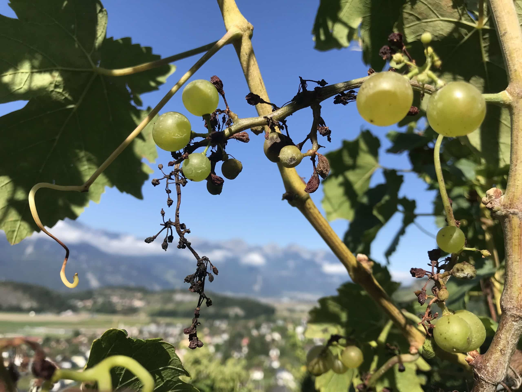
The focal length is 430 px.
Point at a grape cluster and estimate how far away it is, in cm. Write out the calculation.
Position in the image: (181, 131)
Edges: (185, 87), (211, 194)
Size in pixels = √((211 − 185)² + (194 − 87)²) = 110 px
Actual size ≈ 3.2 cm
Distance from the camera = focal length × actual size / size in pixels = 430 × 3.2 / 110 = 12.5 cm
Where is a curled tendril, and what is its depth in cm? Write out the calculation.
Position in the image: (45, 230)
Edges: (43, 182), (70, 288)
Size in pixels = √((70 − 43)² + (288 − 182)²) = 109 px
Actual size ≈ 3.4 cm
Distance from the camera = focal length × actual size / size in pixels = 430 × 3.4 / 109 = 13.4 cm
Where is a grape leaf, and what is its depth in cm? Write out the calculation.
Position in the image: (353, 309)
Edges: (308, 335), (399, 285)
Size in pixels = √((399 − 308)² + (335 − 285)²) = 104 px
Actual size ≈ 5.8 cm
Distance from the camera = focal length × actual size / size in pixels = 430 × 5.8 / 104 = 24.0 cm
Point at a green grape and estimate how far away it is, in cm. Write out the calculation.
Position in the image: (456, 109)
Edges: (428, 122), (482, 97)
Size in pixels = √((482 − 428)² + (122 − 97)²) = 60 px
Actual size ≈ 1.5 cm
Distance from the camera = focal length × actual size / size in pixels = 430 × 1.5 / 60 = 10.8 cm
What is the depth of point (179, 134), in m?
0.127
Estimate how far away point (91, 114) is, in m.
0.226
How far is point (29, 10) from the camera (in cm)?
20.2
